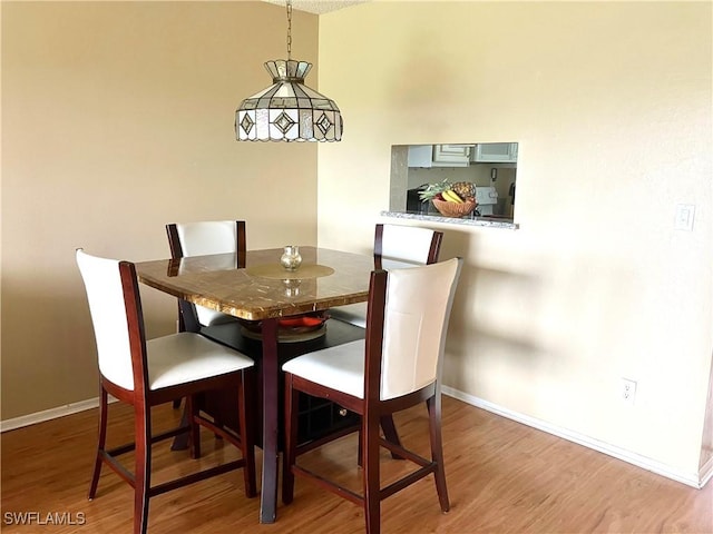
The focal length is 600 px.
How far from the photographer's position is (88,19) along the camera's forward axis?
2.85 meters

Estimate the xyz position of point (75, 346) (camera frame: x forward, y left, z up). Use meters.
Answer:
(3.03, 1.42, -0.40)

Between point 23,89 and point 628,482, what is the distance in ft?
10.3

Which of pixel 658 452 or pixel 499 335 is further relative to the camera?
pixel 499 335

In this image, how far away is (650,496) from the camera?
241cm

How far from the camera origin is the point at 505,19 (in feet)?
9.47

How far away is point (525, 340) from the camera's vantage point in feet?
9.90

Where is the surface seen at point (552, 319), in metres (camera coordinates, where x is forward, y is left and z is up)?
(2.89, -0.94, -0.25)

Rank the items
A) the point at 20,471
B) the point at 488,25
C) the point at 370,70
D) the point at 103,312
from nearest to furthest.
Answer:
the point at 103,312 → the point at 20,471 → the point at 488,25 → the point at 370,70

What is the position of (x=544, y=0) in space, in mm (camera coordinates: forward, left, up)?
(2738, -854, 1213)

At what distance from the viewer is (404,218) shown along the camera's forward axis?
136 inches

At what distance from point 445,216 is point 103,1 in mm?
2006

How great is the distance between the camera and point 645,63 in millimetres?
2451

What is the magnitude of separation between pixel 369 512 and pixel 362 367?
18.6 inches

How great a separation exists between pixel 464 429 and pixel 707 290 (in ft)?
4.14

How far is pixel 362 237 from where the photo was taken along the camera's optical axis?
12.3ft

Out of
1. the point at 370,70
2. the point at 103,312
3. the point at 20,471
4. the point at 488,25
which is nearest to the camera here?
the point at 103,312

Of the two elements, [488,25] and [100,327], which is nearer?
[100,327]

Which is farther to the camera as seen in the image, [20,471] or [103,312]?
[20,471]

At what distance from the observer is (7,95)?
2662 millimetres

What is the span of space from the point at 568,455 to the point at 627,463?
249 mm

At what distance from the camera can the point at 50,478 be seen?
245 centimetres

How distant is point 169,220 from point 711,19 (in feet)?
8.70
